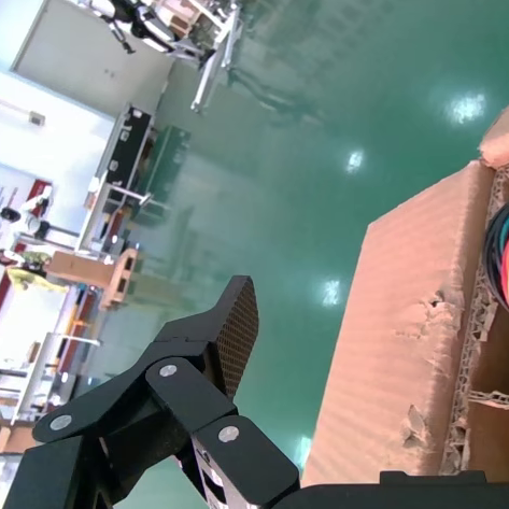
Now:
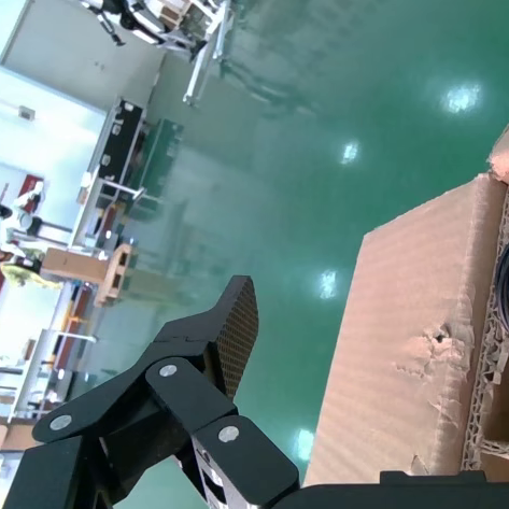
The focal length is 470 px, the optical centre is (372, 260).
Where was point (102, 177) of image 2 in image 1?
[110, 182]
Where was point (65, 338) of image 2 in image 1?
[69, 341]
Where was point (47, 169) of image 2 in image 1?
[56, 174]
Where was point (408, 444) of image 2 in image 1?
[406, 397]
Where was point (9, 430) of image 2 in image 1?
[11, 433]
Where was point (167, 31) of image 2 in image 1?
[176, 40]
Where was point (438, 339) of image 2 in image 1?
[433, 304]
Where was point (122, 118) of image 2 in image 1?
[130, 125]
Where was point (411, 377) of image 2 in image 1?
[409, 339]
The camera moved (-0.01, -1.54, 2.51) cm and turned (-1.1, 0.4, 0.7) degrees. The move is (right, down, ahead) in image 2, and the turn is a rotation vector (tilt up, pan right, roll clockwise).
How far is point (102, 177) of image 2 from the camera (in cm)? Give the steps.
Match in image 1: (110, 182)
Lens distortion: small
Corrected for the turn = (110, 182) rotated by (1.1, -0.4, -0.7) degrees = (104, 176)
Disparity in x = 104 - 102 = 2 px, too small to triangulate
Estimated depth: about 592.2 cm
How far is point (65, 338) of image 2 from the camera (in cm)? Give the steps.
Match in image 1: (69, 341)
Lens distortion: small
Corrected for the turn = (69, 341) rotated by (1.1, -0.4, -0.7) degrees = (66, 336)
Disparity in y = 336 - 338 = -2 px, too small to triangulate
Estimated depth: about 574.5 cm
